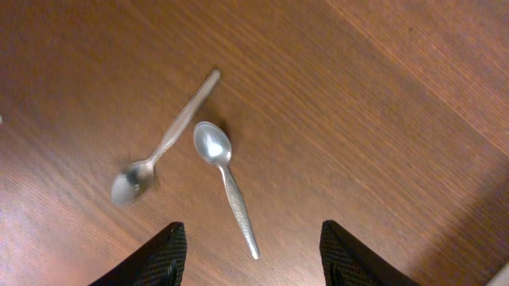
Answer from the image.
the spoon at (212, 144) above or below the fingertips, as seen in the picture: above
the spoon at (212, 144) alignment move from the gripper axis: left 3cm / down 2cm
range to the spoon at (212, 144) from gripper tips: 13cm
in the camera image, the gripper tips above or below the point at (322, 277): above
